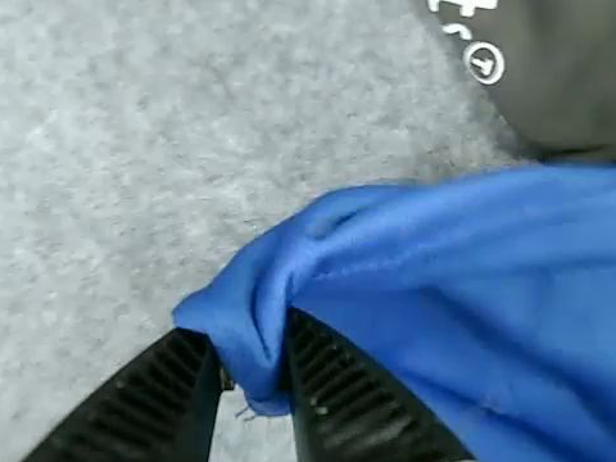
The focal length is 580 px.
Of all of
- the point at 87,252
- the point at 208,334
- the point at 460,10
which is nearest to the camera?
the point at 208,334

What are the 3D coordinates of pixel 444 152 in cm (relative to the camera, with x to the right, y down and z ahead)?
(4.5, -2.6, 19.2)

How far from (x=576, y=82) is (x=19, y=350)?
211mm

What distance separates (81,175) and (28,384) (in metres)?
0.09

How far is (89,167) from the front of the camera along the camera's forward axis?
18.9cm

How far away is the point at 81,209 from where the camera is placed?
19.5cm

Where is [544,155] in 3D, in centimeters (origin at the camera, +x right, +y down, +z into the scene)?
(7.5, -2.4, 19.0)

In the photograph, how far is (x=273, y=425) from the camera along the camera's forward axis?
0.24m

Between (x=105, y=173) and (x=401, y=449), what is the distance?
0.460ft

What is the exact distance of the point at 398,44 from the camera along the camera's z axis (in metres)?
0.18

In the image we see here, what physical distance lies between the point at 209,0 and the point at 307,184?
0.07 meters

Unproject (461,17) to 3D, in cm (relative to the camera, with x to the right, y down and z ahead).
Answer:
(4.4, -6.2, 17.0)

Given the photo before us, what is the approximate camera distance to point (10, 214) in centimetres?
19.5

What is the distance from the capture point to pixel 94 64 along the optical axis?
0.17 metres

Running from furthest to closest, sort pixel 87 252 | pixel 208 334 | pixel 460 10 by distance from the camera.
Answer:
pixel 87 252 → pixel 460 10 → pixel 208 334

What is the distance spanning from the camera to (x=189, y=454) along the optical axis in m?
0.10

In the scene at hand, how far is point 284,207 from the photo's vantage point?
0.649 ft

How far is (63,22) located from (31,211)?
6.5cm

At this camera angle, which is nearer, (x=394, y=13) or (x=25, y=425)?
(x=394, y=13)

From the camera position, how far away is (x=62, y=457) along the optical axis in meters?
0.08

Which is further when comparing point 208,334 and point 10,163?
point 10,163

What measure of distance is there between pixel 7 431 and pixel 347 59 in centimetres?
20.0

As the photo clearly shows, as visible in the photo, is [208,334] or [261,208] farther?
[261,208]
